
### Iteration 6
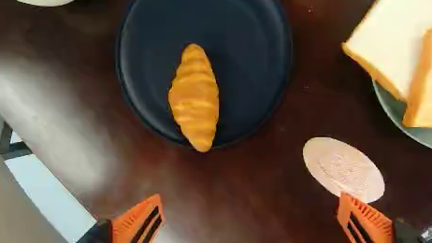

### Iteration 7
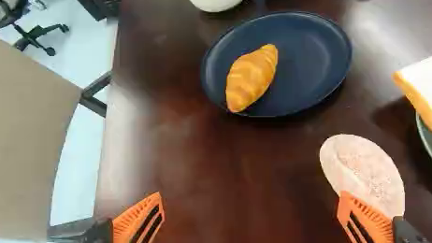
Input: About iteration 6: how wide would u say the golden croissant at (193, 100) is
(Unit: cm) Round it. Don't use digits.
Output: six centimetres
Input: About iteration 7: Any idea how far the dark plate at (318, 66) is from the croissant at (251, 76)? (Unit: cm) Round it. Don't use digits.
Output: twelve centimetres
